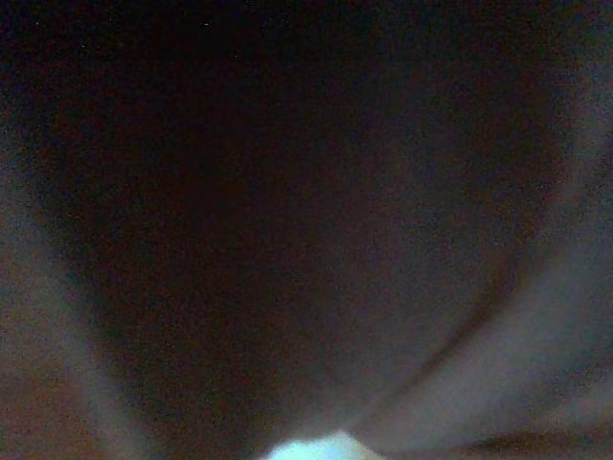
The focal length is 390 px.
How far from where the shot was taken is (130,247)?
0.074m

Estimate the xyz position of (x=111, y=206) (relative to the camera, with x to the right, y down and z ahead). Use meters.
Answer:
(-0.037, -0.004, 0.072)

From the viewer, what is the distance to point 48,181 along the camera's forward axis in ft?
0.244

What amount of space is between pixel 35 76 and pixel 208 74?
0.033 meters

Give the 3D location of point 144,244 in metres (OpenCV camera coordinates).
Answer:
(-0.031, 0.003, 0.074)

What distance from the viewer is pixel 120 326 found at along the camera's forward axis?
0.076m

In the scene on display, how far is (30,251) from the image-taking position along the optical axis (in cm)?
7.2

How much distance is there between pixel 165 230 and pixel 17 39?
0.046 metres

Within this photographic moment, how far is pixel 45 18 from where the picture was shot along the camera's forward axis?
6.7 cm

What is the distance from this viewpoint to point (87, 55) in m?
0.069

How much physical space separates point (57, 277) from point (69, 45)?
42mm

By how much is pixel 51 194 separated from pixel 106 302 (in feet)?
0.074

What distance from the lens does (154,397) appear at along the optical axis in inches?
3.12

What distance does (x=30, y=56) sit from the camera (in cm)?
7.4

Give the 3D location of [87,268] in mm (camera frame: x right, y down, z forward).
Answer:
(-42, 8, 74)

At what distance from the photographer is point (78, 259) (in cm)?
7.3
